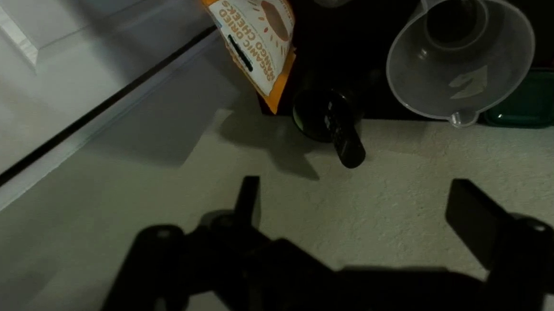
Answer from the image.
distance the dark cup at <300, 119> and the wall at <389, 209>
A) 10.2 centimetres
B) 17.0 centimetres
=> B) 17.0 centimetres
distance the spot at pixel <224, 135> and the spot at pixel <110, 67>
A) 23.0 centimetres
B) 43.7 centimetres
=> B) 43.7 centimetres
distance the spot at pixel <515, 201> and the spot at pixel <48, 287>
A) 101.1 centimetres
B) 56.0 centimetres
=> B) 56.0 centimetres
